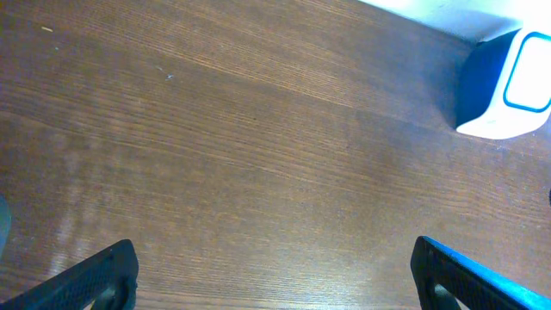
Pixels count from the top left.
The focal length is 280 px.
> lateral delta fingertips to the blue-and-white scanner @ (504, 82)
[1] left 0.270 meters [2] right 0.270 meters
2
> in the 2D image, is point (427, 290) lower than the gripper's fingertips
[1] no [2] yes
2
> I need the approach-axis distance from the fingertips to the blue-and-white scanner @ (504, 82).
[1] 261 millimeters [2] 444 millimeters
1
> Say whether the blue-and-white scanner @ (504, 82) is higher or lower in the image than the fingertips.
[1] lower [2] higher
2
